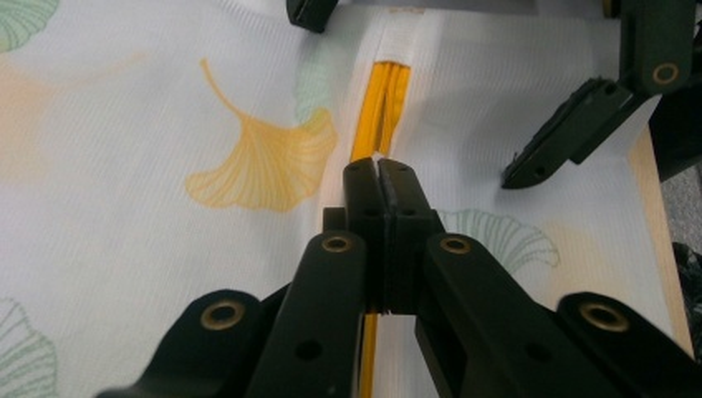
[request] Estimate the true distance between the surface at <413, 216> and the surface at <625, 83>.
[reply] The straight-line distance between the surface at <413, 216> and the surface at <625, 83> is 7.6 centimeters.
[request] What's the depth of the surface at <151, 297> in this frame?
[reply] The surface at <151, 297> has a depth from the camera of 9.8 centimeters.
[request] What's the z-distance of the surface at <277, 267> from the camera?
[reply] The surface at <277, 267> has a depth from the camera of 10.6 centimeters.
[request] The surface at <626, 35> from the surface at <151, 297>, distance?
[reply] The vector from the surface at <626, 35> to the surface at <151, 297> has a length of 15.0 centimeters.
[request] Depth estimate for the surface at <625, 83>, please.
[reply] Judging by eye, the surface at <625, 83> is 10.0 centimeters from the camera.
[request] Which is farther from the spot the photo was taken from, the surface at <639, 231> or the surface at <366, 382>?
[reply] Of the surface at <639, 231> and the surface at <366, 382>, the one with the larger depth is the surface at <639, 231>.
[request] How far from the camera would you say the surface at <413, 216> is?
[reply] In this image, the depth of the surface at <413, 216> is roughly 7.8 centimeters.
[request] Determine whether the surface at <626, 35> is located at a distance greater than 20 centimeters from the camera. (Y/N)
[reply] N
